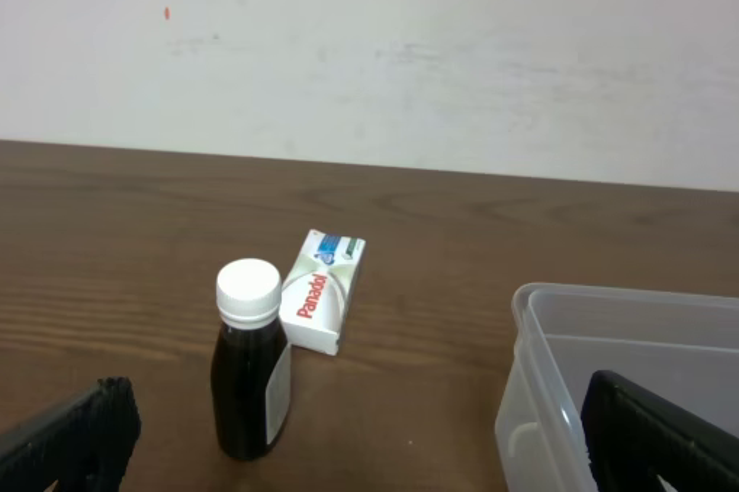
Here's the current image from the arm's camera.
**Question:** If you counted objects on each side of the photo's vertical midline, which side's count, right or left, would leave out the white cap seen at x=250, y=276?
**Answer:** right

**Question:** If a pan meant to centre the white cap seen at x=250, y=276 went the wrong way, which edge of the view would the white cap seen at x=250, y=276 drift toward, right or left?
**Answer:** left

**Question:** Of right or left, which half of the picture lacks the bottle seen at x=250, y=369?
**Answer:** right

